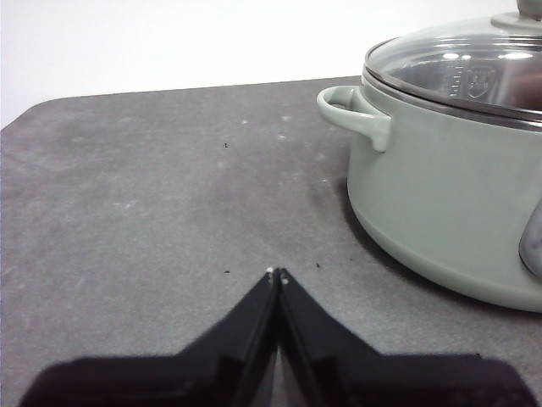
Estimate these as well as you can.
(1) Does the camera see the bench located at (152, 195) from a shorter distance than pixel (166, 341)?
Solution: No
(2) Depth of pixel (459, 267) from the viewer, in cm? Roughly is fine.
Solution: Roughly 24 cm from the viewpoint.
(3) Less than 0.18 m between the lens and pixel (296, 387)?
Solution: Yes
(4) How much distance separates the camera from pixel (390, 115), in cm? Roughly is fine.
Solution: Its depth is about 24 cm.
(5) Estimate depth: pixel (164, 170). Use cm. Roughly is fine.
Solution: 46 cm from the camera.
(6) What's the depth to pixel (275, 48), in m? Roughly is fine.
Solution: Its depth is about 0.72 m.
